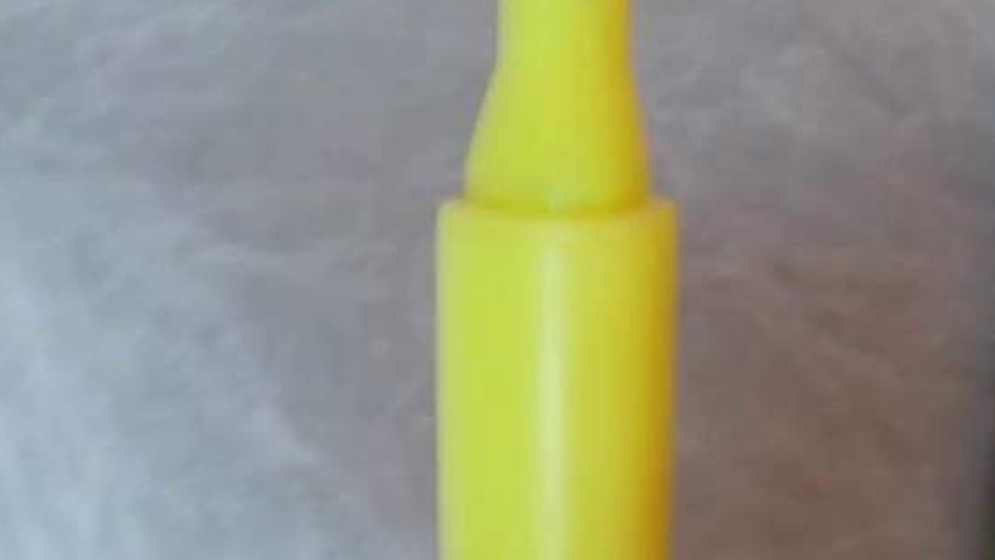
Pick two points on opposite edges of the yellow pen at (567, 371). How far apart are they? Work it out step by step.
Real span: about 1.4 cm
Endpoints: (437, 371), (671, 371)
Span in pixels = 671 - 437 = 234 px
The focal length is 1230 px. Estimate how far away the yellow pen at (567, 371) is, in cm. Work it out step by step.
Distance from the camera = focal length * real span / span in pixels = 1230 * 1.4 / 234 = 7.4 cm
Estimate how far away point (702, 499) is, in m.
0.16
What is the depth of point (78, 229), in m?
0.17
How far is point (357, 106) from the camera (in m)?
0.17
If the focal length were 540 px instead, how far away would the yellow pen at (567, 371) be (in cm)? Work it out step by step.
Distance from the camera = focal length * real span / span in pixels = 540 * 1.4 / 234 = 3.2 cm
